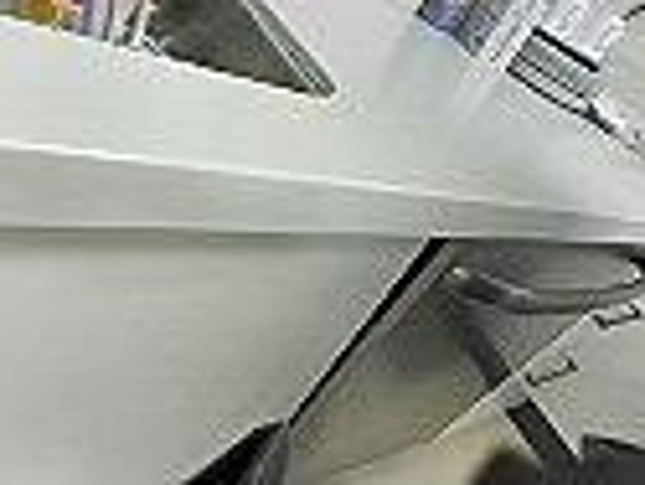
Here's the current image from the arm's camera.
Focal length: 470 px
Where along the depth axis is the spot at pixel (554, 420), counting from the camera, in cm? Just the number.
138.9
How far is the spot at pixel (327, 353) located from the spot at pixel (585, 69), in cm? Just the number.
86.0
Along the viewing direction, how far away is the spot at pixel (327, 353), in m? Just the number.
0.503
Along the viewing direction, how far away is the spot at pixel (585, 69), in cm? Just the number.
95.4
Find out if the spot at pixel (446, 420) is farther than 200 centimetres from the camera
no
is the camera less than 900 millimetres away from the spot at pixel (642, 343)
no
